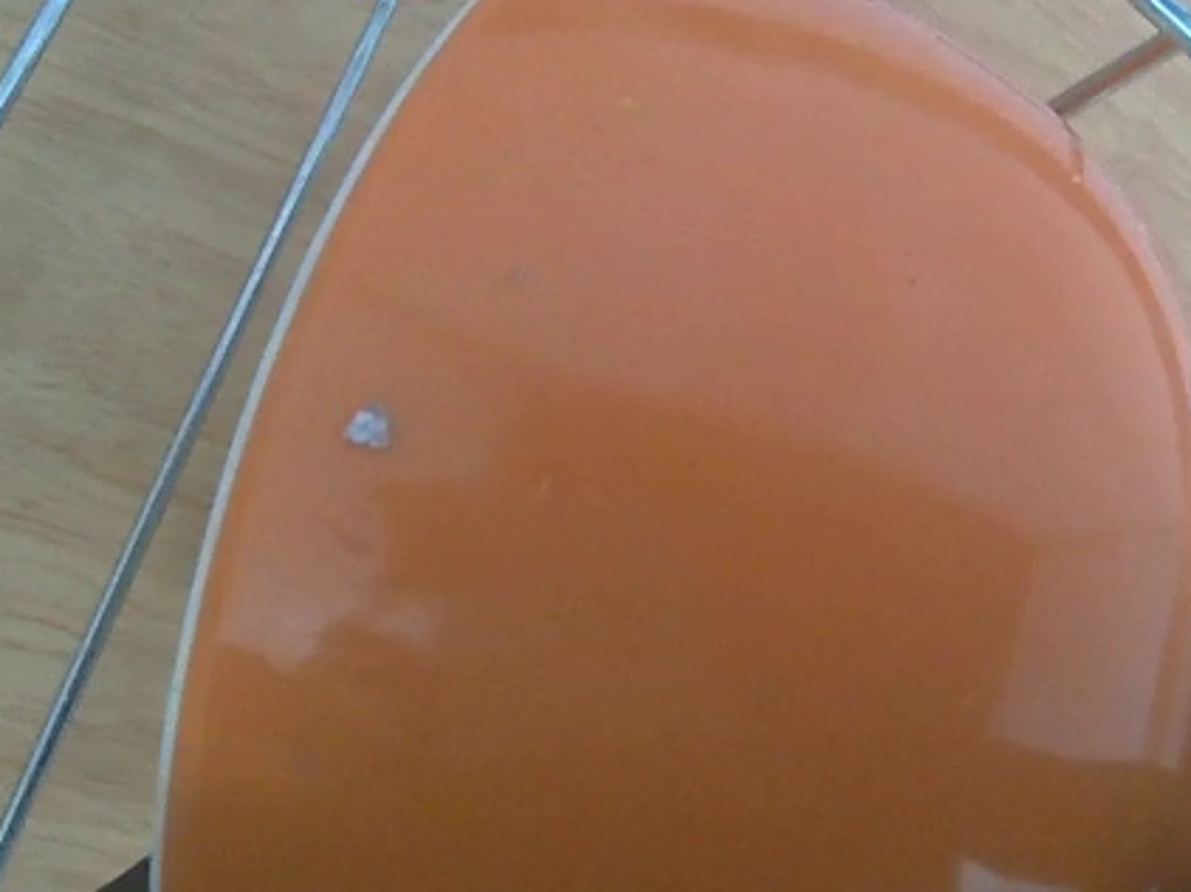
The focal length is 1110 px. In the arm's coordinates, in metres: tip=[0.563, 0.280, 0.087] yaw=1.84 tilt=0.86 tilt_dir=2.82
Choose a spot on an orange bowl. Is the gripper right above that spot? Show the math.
Orange bowl: pixel (749, 585)
Where the gripper would land: (747, 797)
Offset right in the image ~ -0.019 m
Offset up in the image ~ 0.015 m
Image right, in the arm's axes = (cos(yaw), sin(yaw)) = (cos(1.84), sin(1.84)) = (-0.266, 0.964)
Image up, in the arm's axes = (-sin(yaw), cos(yaw)) = (-0.964, -0.266)
Move = offset right * image right + offset up * image up = -0.019 * (-0.266, 0.964) + 0.015 * (-0.964, -0.266) = (-0.009, -0.022) m
Goal = tip + move = (0.563, 0.280) + (-0.009, -0.022) = (0.554, 0.258) m
Distance to move = sqrt((-0.009)**2 + (-0.022)**2) = 0.024 m
Lined up (within 0.02 m)? 0.024 >= 0.02, so no
